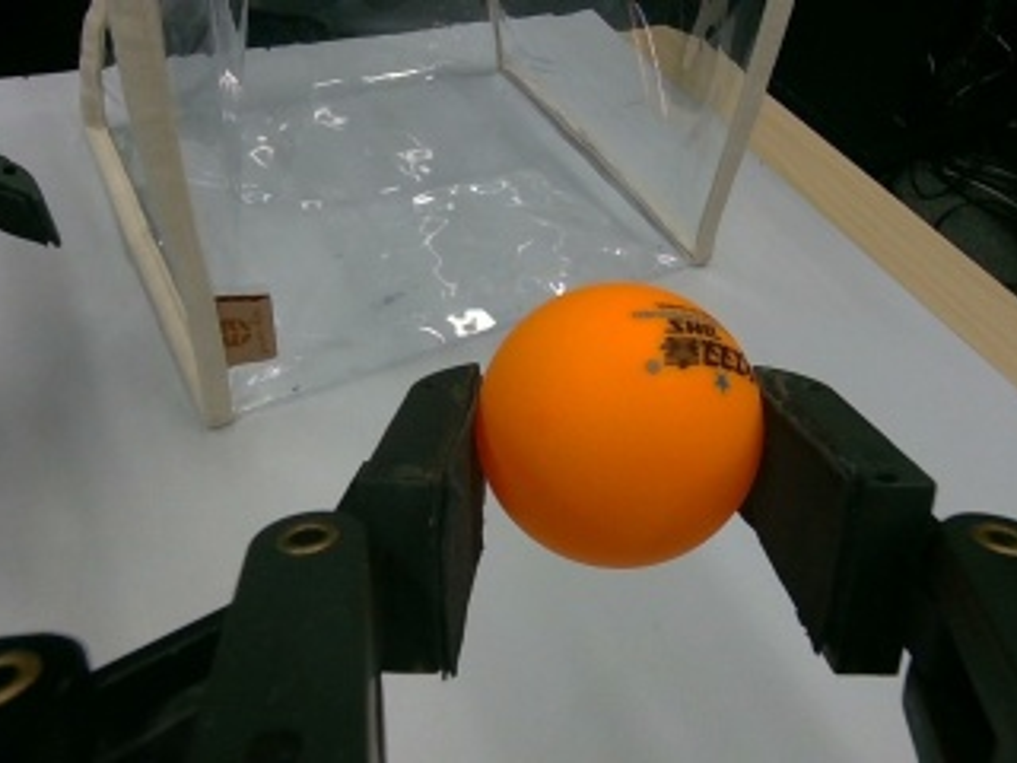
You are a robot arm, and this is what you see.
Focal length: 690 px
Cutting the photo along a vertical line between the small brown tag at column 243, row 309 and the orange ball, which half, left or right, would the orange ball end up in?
right

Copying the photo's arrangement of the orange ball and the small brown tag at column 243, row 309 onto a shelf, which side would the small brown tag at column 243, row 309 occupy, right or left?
left

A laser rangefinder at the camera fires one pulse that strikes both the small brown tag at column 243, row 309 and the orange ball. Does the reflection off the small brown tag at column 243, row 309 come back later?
yes

